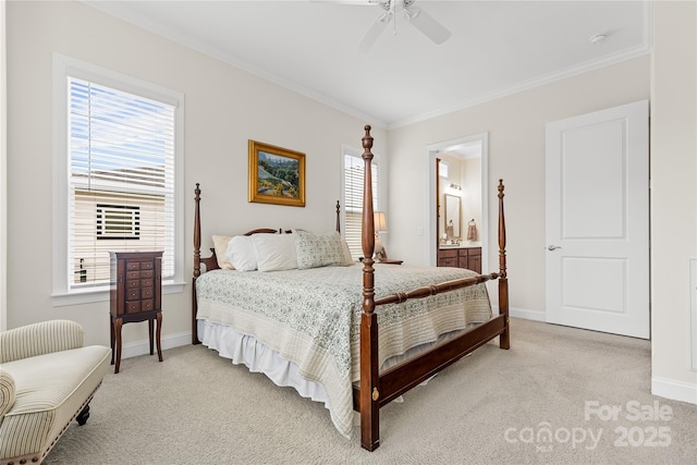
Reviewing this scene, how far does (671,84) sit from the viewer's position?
2109 mm

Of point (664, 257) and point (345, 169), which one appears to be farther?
point (345, 169)

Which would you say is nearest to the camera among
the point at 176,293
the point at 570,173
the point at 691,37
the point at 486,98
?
the point at 691,37

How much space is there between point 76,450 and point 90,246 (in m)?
1.63

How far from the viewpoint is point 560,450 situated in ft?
5.39

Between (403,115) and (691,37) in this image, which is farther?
(403,115)

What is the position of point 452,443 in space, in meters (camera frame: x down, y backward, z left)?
(1.03, -1.68, -0.51)

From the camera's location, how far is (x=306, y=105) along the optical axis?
4312mm

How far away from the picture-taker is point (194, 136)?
3.29m

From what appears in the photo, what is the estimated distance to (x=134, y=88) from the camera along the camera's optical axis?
292cm

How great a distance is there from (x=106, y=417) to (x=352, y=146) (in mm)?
3997

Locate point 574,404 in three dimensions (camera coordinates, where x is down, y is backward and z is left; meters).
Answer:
(1.03, -2.06, -1.35)

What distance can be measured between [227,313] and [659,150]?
320 centimetres

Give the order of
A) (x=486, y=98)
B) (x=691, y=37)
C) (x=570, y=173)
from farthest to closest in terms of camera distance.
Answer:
(x=486, y=98) > (x=570, y=173) > (x=691, y=37)

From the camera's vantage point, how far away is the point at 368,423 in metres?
1.63

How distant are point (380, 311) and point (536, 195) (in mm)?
3035

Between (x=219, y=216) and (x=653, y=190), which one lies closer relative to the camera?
(x=653, y=190)

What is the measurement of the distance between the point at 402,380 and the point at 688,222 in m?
1.94

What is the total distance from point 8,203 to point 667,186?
4.26 metres

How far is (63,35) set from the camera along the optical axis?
8.45 ft

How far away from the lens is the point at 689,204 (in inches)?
80.1

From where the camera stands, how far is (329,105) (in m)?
4.58

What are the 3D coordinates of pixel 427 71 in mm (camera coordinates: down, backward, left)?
(-1783, -3811, -874)
